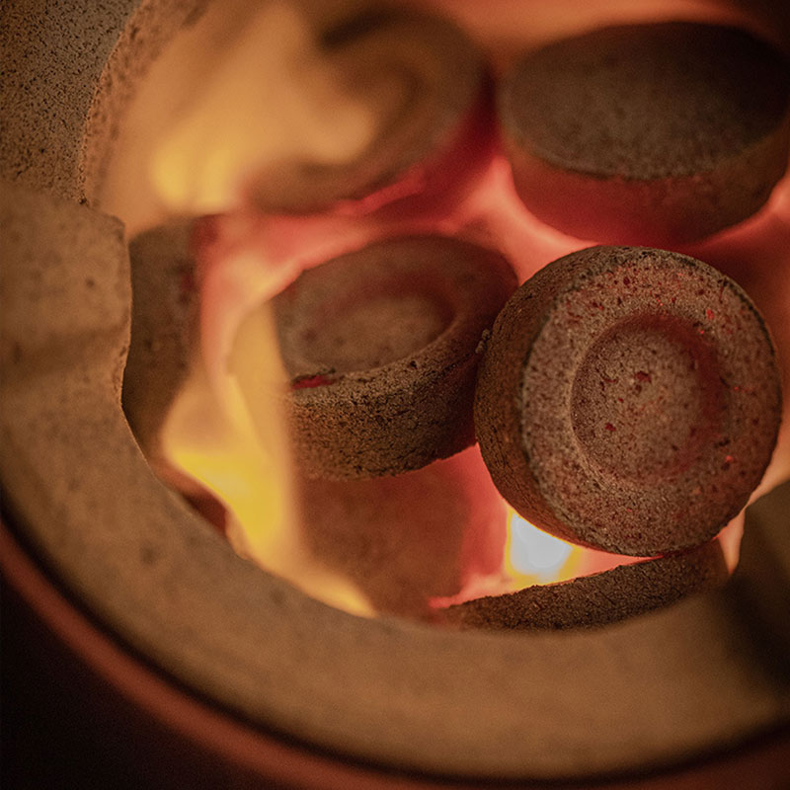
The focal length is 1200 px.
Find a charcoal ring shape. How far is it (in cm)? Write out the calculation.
Location: (629, 401)
Endpoints: (620, 247), (638, 555)
Size in the image = sqrt((638 - 620)^2 + (555 - 247)^2) = 309 px
Physical size ≈ 3.8 cm
Distance from the camera = focal length * physical size / size in the image = 1200 * 3.8 / 309 = 14.8 cm
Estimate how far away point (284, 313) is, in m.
0.174
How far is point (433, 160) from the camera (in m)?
0.180
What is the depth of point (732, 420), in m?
0.150
